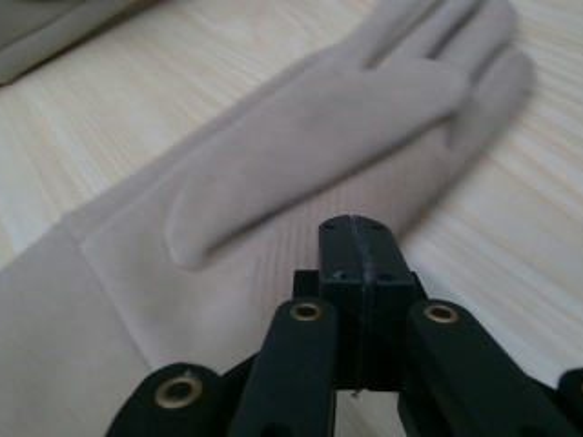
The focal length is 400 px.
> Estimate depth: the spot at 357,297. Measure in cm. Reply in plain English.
In this image, the depth of the spot at 357,297 is roughly 7.3cm.
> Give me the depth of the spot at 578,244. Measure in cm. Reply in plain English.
In this image, the depth of the spot at 578,244 is roughly 11.7cm.
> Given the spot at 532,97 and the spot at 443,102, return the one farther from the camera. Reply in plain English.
Of the spot at 532,97 and the spot at 443,102, the one with the larger depth is the spot at 532,97.
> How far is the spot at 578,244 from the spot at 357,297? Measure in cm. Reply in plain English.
The vector from the spot at 578,244 to the spot at 357,297 has a length of 8.8cm.
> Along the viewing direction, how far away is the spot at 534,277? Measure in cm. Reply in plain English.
The spot at 534,277 lies at roughly 11.4cm from the camera.
